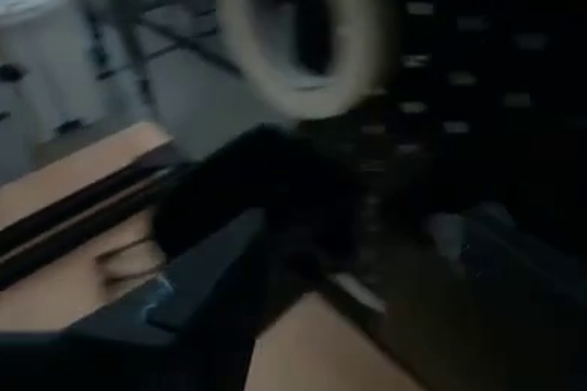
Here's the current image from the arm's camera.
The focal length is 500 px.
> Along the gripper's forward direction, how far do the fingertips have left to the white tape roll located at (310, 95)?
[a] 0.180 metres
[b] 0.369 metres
[a]
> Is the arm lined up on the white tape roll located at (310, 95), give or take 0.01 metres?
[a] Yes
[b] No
[b]
